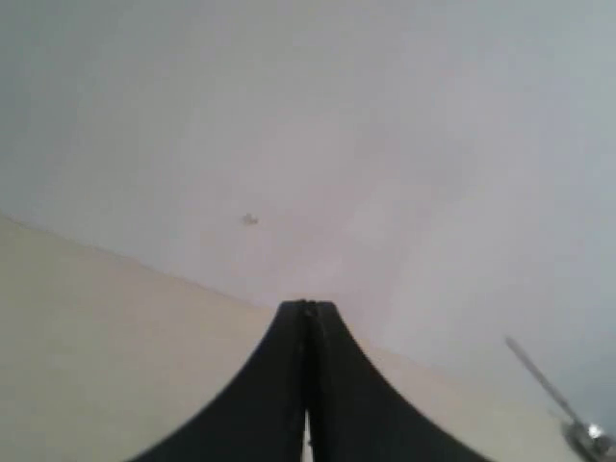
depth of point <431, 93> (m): 0.683
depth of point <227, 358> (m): 0.609
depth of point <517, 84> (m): 0.703
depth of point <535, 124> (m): 0.735
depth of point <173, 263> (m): 0.692
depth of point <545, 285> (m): 0.854
